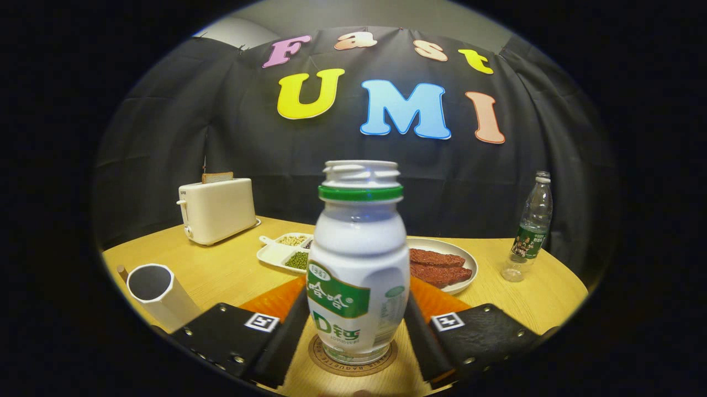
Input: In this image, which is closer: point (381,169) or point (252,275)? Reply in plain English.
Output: It's point (381,169).
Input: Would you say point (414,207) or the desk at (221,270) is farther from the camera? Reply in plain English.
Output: Point (414,207), by depth.
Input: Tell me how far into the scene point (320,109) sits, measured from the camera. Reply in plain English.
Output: It's 67.8 centimetres away.
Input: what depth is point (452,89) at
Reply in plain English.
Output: 54.5 centimetres, roughly.
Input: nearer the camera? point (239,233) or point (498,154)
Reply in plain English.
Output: Point (239,233) is the nearer one.
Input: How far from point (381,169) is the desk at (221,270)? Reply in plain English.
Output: They're about 36.2 centimetres apart.
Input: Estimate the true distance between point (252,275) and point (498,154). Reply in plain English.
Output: Straight line: 91.4 centimetres.
